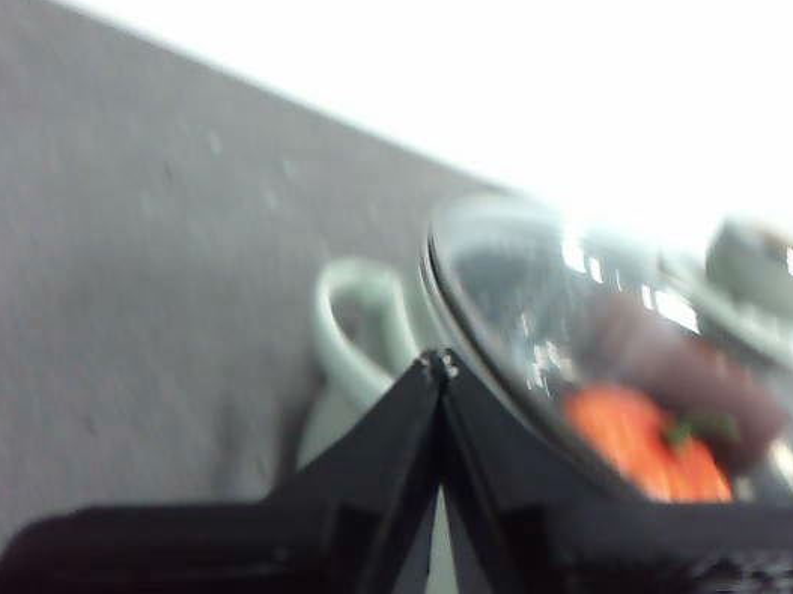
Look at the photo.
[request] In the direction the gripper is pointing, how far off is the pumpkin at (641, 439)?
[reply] The approach depth from the fingertips to the pumpkin at (641, 439) is about 4.7 inches.
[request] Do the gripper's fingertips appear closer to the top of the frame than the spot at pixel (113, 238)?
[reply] No.
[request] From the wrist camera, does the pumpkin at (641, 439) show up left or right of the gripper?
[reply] With the gripper as reference, the pumpkin at (641, 439) sits to the right.
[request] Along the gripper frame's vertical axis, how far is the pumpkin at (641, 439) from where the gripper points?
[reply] In the wrist camera image, the vertical offset of the pumpkin at (641, 439) from the gripper's pointing line is 4.2 inches down.
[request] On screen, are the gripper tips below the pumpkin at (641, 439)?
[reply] No.
